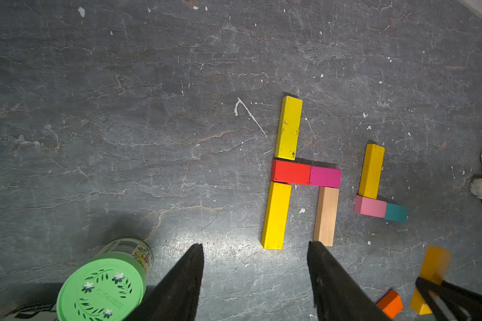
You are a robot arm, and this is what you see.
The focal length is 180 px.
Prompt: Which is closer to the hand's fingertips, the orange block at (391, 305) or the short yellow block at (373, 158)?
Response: the short yellow block

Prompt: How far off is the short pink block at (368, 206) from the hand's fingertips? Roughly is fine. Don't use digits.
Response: thirty centimetres

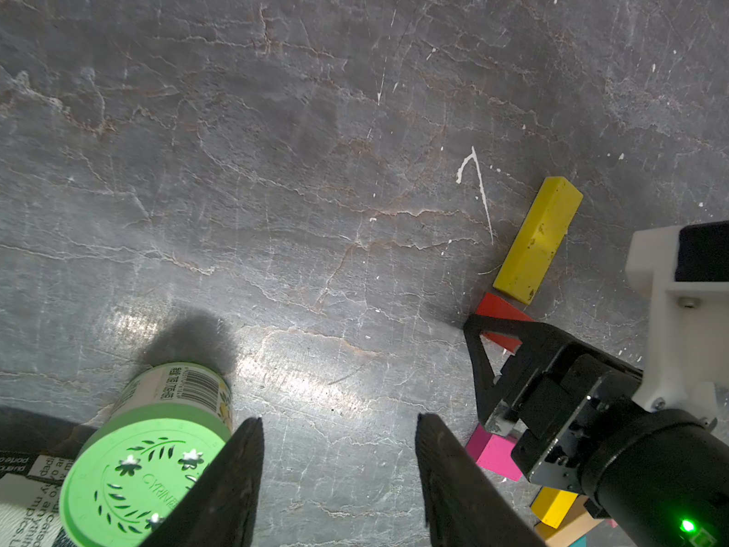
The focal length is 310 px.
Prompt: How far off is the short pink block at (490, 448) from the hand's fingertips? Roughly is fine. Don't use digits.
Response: twenty-two centimetres

